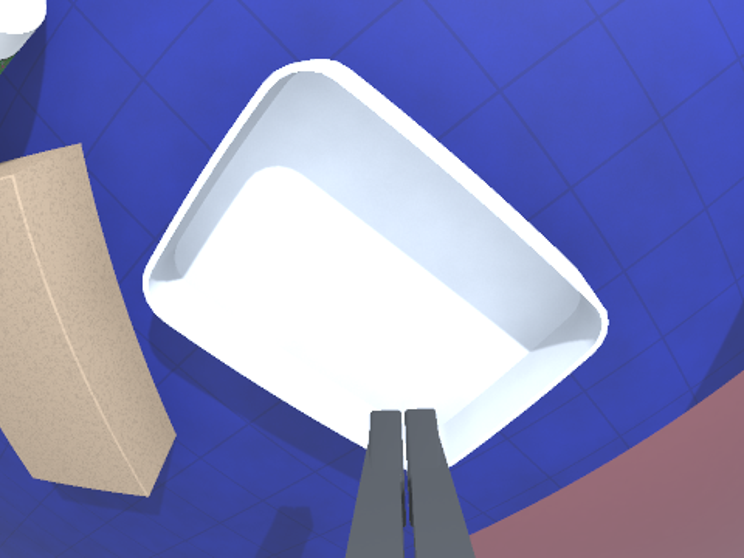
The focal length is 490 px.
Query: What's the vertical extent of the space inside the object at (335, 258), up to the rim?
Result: 3cm
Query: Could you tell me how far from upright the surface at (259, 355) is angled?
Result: 0°
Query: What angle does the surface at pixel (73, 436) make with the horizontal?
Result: 0°
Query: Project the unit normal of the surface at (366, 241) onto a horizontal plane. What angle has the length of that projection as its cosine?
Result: 90°
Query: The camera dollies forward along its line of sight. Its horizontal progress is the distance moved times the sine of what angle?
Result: 28°
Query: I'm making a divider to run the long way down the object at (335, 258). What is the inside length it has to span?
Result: 16cm
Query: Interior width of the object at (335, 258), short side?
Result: 11cm
